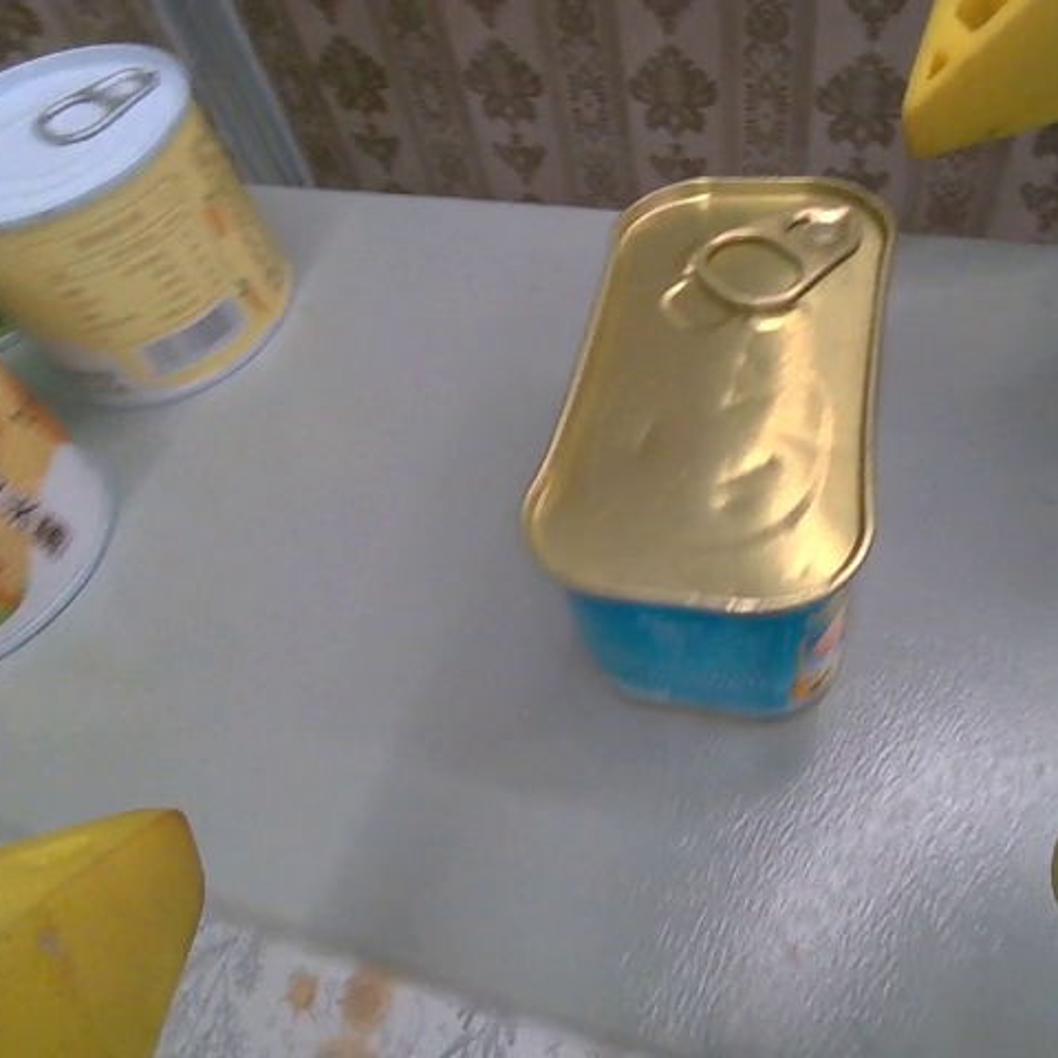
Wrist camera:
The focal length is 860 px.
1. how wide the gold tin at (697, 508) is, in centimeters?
Looks like 5.3 cm.
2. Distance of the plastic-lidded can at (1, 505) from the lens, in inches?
Around 7.4 in.
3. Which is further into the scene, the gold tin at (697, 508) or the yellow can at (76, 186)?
The yellow can.
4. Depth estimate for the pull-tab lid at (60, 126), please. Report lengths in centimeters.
The pull-tab lid at (60, 126) sits about 21.4 cm away.
